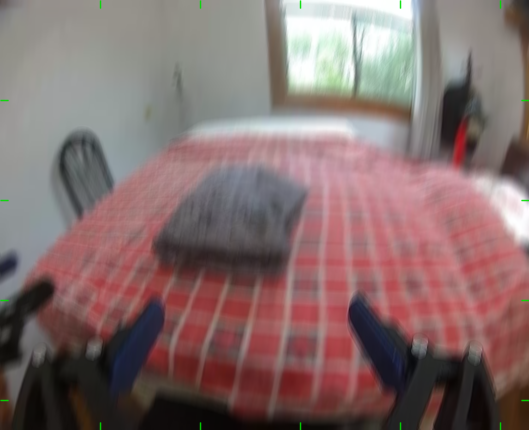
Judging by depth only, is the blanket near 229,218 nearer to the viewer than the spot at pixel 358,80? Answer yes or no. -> Yes.
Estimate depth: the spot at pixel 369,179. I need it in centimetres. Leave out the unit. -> 61.9
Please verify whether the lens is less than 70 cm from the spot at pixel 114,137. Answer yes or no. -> No.
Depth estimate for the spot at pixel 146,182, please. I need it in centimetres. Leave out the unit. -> 71.4
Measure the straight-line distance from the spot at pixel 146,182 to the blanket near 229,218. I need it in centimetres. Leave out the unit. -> 55.1
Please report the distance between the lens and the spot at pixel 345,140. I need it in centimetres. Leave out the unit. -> 95.9
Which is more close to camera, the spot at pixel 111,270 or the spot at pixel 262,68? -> spot at pixel 111,270
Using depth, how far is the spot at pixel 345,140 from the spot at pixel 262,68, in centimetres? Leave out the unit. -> 140.3
